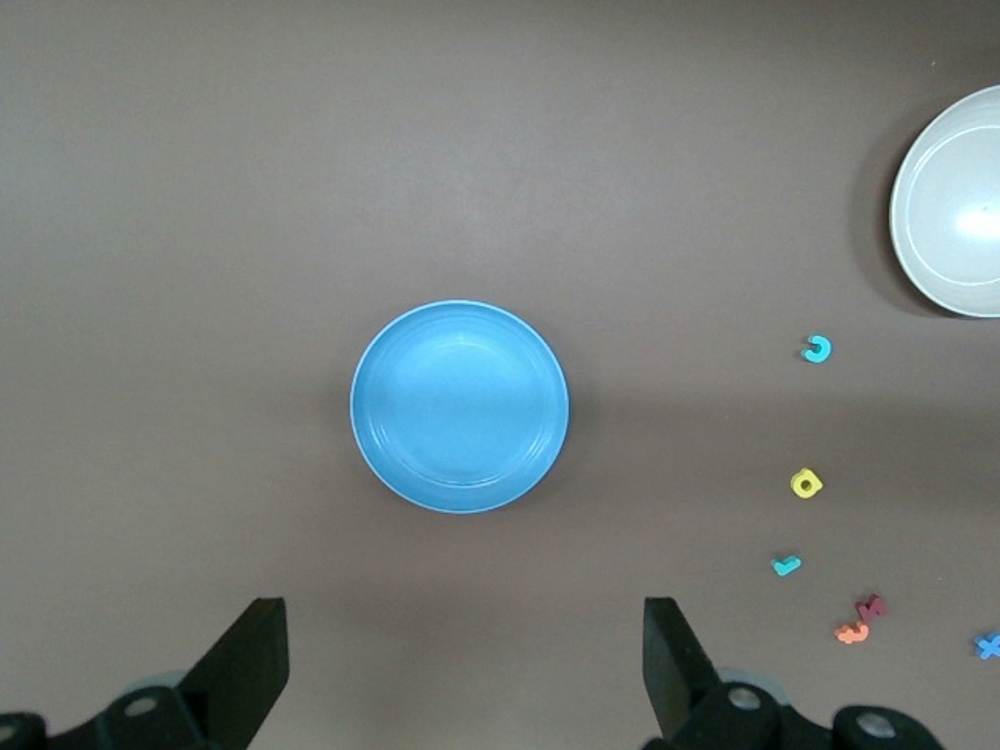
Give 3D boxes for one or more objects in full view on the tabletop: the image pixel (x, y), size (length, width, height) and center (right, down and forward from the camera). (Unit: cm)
1. blue plate: [457, 405]; [19.3, 19.3, 2.0]; [-3.7, 3.0, 56.5] cm

